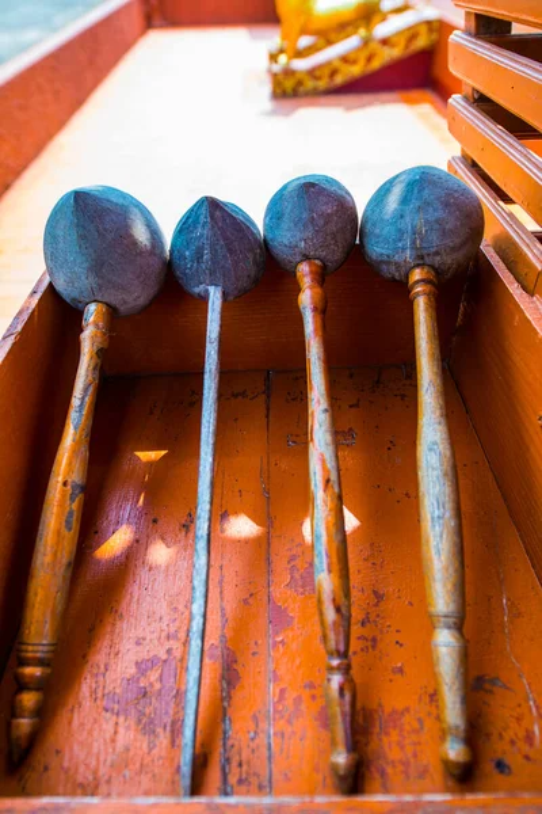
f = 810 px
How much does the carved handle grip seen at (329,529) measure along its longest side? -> 361 mm.
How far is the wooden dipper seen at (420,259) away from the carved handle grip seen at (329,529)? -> 238 mm.
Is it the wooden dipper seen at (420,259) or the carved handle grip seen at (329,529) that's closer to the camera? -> The carved handle grip.
